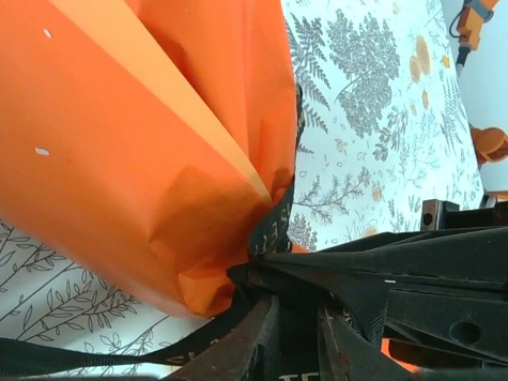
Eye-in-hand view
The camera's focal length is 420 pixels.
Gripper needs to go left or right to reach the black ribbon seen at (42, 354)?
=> Left.
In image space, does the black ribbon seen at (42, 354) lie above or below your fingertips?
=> Below.
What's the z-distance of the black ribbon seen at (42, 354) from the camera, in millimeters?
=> 157 millimeters.
